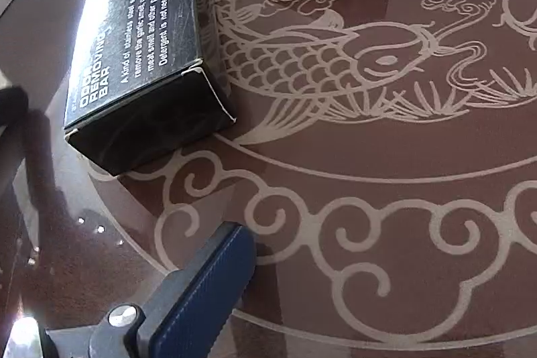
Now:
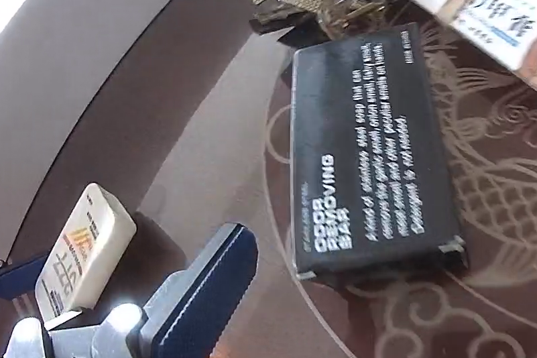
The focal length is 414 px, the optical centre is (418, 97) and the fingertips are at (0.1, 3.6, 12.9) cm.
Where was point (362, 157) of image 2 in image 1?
[128, 26]
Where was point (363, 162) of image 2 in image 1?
[128, 29]
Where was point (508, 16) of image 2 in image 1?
out of view
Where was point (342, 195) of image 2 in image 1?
[107, 57]
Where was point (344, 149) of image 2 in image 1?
[115, 24]
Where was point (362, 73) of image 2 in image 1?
out of view
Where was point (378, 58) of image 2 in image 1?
out of view
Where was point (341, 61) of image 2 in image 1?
out of view
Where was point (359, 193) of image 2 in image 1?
[121, 51]
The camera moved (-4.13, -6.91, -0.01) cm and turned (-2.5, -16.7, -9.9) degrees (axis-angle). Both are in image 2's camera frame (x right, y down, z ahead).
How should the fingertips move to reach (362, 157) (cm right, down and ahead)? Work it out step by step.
Match in image 1: (128, 26)
Lens distortion: too large to triangulate
Depth by eye ≈ 14.7 cm
Right of the camera = (x − centre x) × depth / focal length = (362 − 418) × 14.7 / 414 = -2.0 cm
Down from the camera = (y − centre y) × depth / focal length = (157 − 97) × 14.7 / 414 = 2.1 cm
From the fingertips = (right, down, depth) − fingertips = (-2.0, 2.1, 14.7) − (0.1, 3.6, 12.9) = (-2.1, -1.5, 1.8) cm
Between the fingers? no
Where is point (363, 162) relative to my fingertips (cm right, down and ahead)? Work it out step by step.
Match in image 1: (128, 29)
Lens distortion: too large to triangulate
Depth by eye ≈ 14.6 cm
Right of the camera = (x − centre x) × depth / focal length = (363 − 418) × 14.6 / 414 = -1.9 cm
Down from the camera = (y − centre y) × depth / focal length = (162 − 97) × 14.6 / 414 = 2.3 cm
From the fingertips = (right, down, depth) − fingertips = (-1.9, 2.3, 14.6) − (0.1, 3.6, 12.9) = (-2.0, -1.3, 1.7) cm
Between the fingers? no
